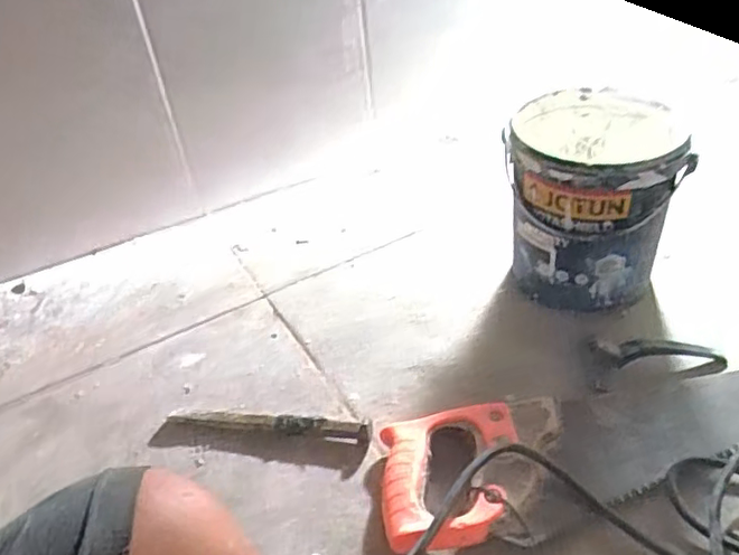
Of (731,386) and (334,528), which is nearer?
(334,528)

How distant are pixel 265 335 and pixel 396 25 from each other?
1.483 feet

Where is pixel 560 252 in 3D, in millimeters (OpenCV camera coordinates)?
(180, -24, 649)

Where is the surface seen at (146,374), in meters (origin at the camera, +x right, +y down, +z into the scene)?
(-0.218, 0.095, 0.673)

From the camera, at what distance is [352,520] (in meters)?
0.528

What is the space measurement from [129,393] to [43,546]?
0.334 meters

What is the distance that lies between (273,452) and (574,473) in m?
0.244

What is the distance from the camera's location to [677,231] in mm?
728

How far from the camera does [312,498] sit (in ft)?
1.793

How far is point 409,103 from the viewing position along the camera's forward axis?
3.144 feet

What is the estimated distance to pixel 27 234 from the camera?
4.091 ft

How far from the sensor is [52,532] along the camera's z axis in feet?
1.095

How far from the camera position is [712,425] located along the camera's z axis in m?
0.553

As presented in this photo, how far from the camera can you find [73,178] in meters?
1.122

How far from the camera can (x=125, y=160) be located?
3.451 ft

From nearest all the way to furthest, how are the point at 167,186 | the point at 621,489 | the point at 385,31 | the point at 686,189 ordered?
the point at 621,489 → the point at 686,189 → the point at 385,31 → the point at 167,186

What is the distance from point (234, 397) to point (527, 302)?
0.301m

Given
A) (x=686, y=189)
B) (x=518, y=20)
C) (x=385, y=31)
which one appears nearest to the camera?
(x=686, y=189)

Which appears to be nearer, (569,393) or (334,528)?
(334,528)

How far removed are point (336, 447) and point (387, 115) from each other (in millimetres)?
529

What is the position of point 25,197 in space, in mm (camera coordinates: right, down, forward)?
(-588, -137, 1177)

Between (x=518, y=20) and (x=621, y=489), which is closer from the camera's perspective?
(x=621, y=489)

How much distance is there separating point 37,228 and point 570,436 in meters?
1.045
